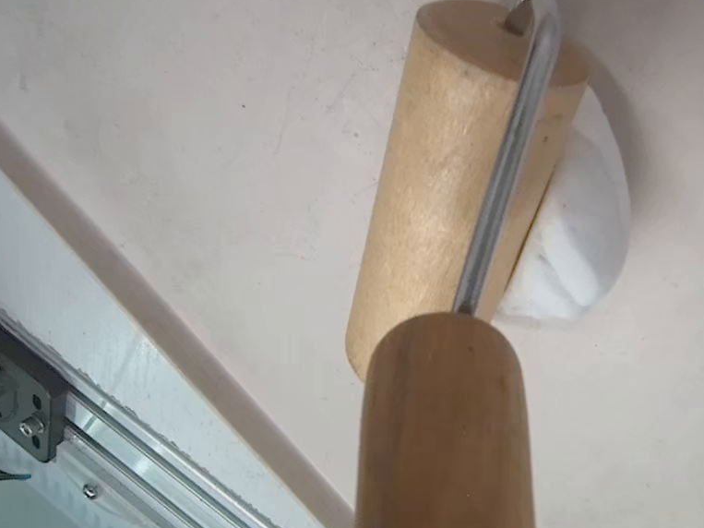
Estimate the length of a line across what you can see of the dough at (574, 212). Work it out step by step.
True size ~ 2.3 cm
Edge pixels: (544, 200), (629, 234)
Size in the image = sqrt((629 - 544)**2 + (234 - 200)**2) = 92 px
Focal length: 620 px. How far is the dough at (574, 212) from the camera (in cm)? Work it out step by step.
Distance from the camera = focal length * true size / size in the image = 620 * 2.3 / 92 = 15.5 cm
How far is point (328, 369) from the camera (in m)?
0.24
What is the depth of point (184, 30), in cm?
19.9
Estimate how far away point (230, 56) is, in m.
0.20
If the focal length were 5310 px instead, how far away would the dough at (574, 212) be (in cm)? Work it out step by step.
Distance from the camera = focal length * true size / size in the image = 5310 * 2.3 / 92 = 132.7 cm
